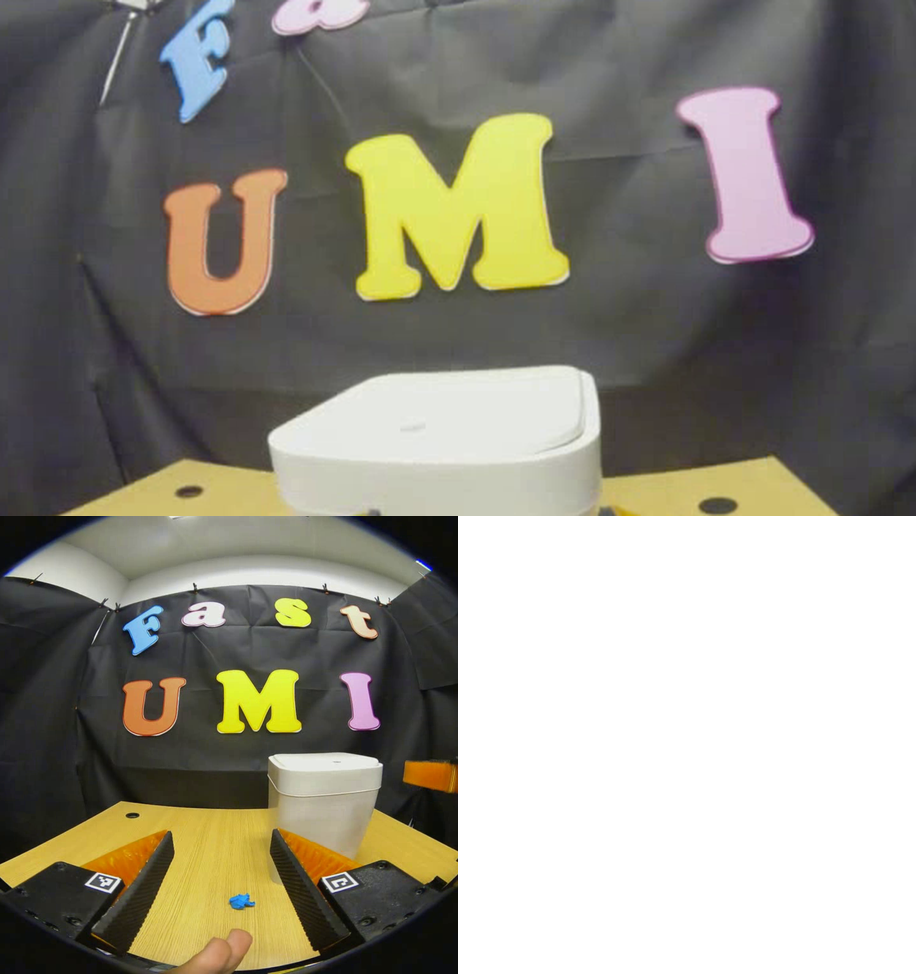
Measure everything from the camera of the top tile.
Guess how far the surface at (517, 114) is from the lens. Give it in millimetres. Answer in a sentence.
The surface at (517, 114) sits 785mm from the camera.
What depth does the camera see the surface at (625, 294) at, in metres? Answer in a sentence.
In this image, the depth of the surface at (625, 294) is roughly 0.708m.
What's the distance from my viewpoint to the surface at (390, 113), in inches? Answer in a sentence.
The surface at (390, 113) is at a depth of 33.6in.
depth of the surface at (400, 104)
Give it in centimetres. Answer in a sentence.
Measured from the camera, the surface at (400, 104) is 84.7cm away.
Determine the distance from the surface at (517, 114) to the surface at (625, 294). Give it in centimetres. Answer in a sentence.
The Euclidean distance from the surface at (517, 114) to the surface at (625, 294) measures 36.6cm.
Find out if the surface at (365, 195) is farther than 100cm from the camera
nope
